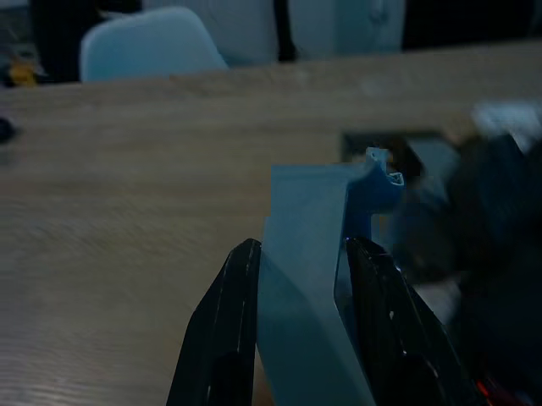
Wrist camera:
**How far is the point at 62,331 from where the picture was taken? Use a full sentence.**
The distance between the lens and the point at 62,331 is 26.0 centimetres.

**Is the point at 394,318 farther from the camera than the point at 333,275?**
no

**Which is the far one, the point at 217,320 or the point at 100,302? Use a full sentence.**
For the point at 217,320 versus the point at 100,302, the deeper object is the point at 100,302.

**What's the distance from my viewpoint to the point at 208,241? Use a full sentence.**
The estimated depth of the point at 208,241 from the camera is 30.5 centimetres.

**Give me the range from the camera to the point at 19,251. Use a full sentence.**
As far as I can tell, the point at 19,251 is 32.9 centimetres from the camera.

